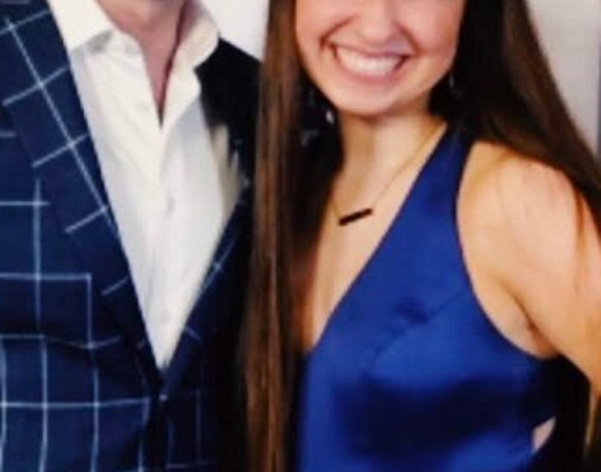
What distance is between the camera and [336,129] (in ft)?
5.09

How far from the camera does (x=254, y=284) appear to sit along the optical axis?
1.46 metres

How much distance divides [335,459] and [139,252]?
0.27 meters

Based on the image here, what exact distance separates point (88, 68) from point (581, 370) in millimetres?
552

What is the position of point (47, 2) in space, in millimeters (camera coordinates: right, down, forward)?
(-245, -226, 1414)

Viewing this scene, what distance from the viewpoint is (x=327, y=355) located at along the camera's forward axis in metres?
1.42

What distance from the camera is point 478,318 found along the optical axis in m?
1.39

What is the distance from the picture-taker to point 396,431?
1407mm

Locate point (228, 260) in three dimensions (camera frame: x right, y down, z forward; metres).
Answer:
(-0.07, 0.02, 1.48)

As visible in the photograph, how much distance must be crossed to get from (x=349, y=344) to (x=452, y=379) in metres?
0.10

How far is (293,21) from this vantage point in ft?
4.73

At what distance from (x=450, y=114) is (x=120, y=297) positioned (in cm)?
38

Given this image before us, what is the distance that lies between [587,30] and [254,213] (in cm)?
63

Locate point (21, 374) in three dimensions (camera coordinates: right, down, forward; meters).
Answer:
(-0.26, 0.13, 1.38)

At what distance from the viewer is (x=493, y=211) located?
1.39 metres

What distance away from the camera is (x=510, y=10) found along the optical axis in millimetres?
1410

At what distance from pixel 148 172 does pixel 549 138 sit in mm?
386

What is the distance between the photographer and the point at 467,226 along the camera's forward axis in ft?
4.59
